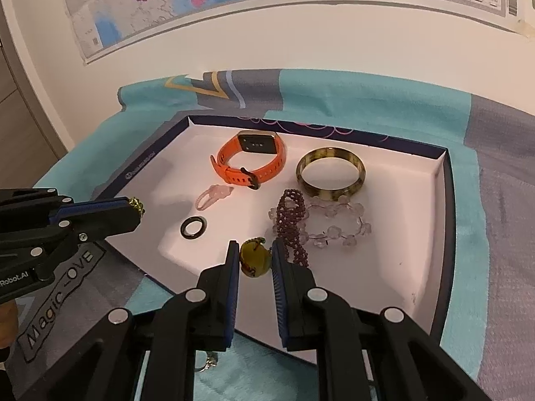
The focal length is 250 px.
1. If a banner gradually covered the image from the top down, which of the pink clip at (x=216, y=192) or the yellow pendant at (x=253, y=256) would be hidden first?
the pink clip
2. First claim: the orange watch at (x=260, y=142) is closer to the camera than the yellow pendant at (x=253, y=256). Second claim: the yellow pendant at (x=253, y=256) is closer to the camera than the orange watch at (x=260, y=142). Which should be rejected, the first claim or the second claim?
the first claim
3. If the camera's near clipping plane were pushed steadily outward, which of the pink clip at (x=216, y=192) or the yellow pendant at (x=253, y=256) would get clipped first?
the yellow pendant
